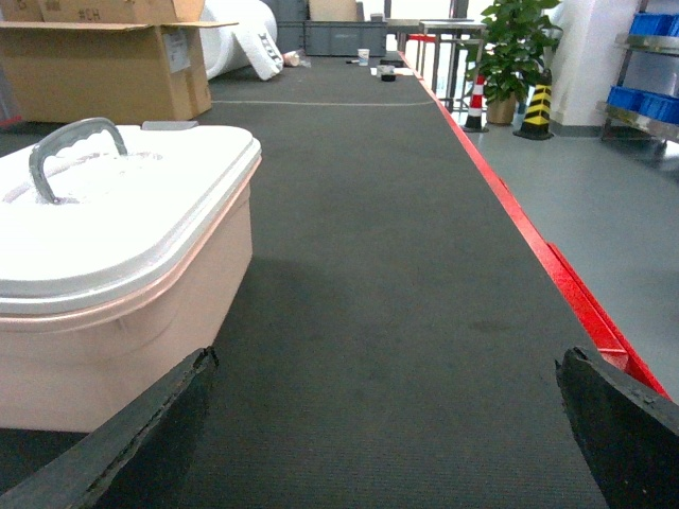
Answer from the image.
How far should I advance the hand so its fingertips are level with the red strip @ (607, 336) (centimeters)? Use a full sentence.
Ignoring sideways offset, the red strip @ (607, 336) is ahead of the fingertips along the approach axis by 26.8 centimeters.
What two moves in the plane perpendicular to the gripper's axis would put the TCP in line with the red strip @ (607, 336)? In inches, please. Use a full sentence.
The gripper should go 10.1 inches to the right and 8.4 inches down.
